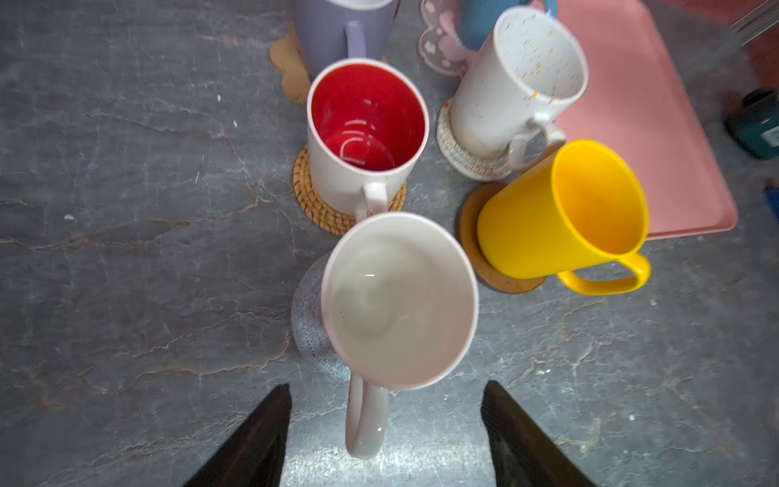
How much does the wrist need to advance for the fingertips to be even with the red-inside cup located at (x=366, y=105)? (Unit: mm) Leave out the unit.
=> 186
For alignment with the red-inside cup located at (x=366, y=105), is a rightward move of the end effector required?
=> nope
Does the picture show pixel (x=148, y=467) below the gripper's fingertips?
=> yep
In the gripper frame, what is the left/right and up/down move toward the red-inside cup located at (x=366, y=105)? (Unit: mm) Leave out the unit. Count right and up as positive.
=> (-14, 80)
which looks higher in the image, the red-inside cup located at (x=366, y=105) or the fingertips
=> the red-inside cup located at (x=366, y=105)
